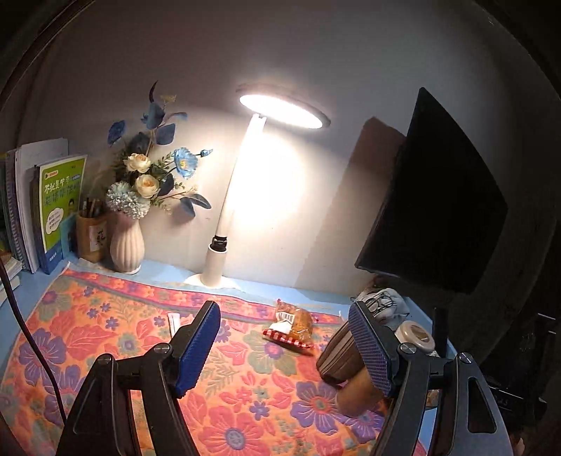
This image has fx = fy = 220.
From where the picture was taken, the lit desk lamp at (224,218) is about 17.7 inches away.
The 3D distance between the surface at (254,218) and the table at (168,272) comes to 10.6 inches.
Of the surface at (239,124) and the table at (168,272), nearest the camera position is the surface at (239,124).
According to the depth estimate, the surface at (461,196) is 20.9 inches from the camera.
